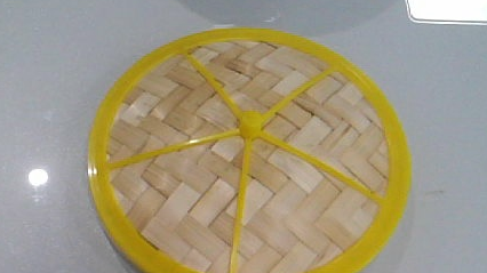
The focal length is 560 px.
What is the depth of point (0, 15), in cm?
46.3
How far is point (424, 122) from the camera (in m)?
0.423
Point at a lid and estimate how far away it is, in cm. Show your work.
Location: (249, 161)
Opposite edges: (89, 168), (409, 168)
Span in pixels = 409 - 89 = 320 px
Real span: about 21.6 cm
Distance = focal length * real span / span in pixels = 560 * 21.6 / 320 = 37.8 cm
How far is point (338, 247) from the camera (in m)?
0.352
